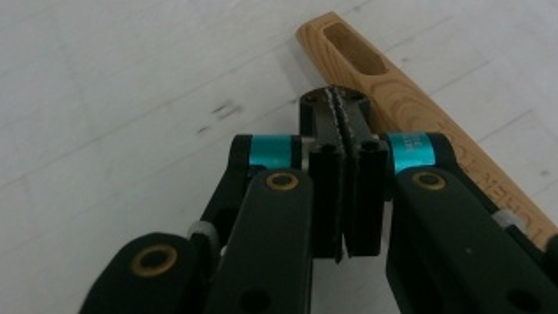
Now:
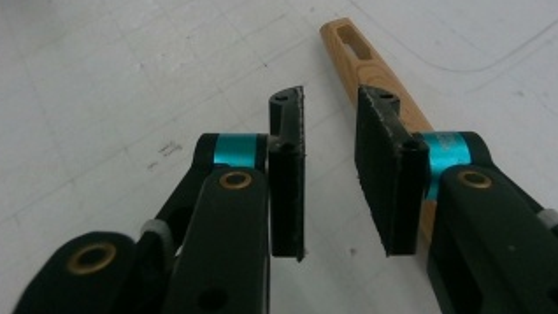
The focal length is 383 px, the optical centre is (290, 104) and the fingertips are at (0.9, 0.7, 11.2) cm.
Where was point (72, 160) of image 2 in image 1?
[99, 112]
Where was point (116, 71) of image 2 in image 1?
[158, 0]
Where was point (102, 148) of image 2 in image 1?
[138, 100]
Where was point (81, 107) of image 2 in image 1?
[112, 44]
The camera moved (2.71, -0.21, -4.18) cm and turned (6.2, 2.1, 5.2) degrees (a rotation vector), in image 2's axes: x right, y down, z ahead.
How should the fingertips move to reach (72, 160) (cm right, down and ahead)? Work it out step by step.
In image 1: (99, 112)
Lens distortion: small
Corrected for the turn = (99, 112) rotated by (-6.2, -2.1, -5.2) degrees = (82, 173)
Parallax in y = 173 - 160 = 13 px
Pixels from centre = 173 - 104 = 69 px
Depth = (focal length * move down - pixels from centre * move ahead) / parallax = (383 * (-0.21) - 69 * (-4.18)) / 13 = (-80.43 - (-288.42)) / 13 = 207.99 / 13 = 16.0 cm
Right of the camera = (x - centre x) * depth / focal length = (72 - 290) * 16.0 / 383 = -9.1 cm
Down from the camera = (y - centre y) * depth / focal length = (160 - 104) * 16.0 / 383 = 2.3 cm
From the fingertips = (right, down, depth) - fingertips = (-9.1, 2.3, 16.0) - (0.9, 0.7, 11.2) = (-10.0, 1.6, 4.8) cm
Would the fingertips close on that exact spot? no
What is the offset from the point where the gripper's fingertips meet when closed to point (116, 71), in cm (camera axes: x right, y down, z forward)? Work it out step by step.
In image 1: (158, 0)
Lens distortion: small
Corrected for the turn = (158, 0) rotated by (-6.2, -2.1, -5.2) degrees = (138, 55)
Parallax in x = 138 - 116 = 22 px
Pixels from centre = 138 - 290 = -152 px
Depth = (focal length * move right - pixels from centre * move ahead) / parallax = (383 * 2.71 - (-152) * (-4.18)) / 22 = (1037.93 - 635.36) / 22 = 402.57 / 22 = 18.3 cm
Right of the camera = (x - centre x) * depth / focal length = (116 - 290) * 18.3 / 383 = -8.3 cm
Down from the camera = (y - centre y) * depth / focal length = (71 - 104) * 18.3 / 383 = -1.6 cm
From the fingertips = (right, down, depth) - fingertips = (-8.3, -1.6, 18.3) - (0.9, 0.7, 11.2) = (-9.2, -2.3, 7.1) cm
Would the fingertips close on that exact spot? no
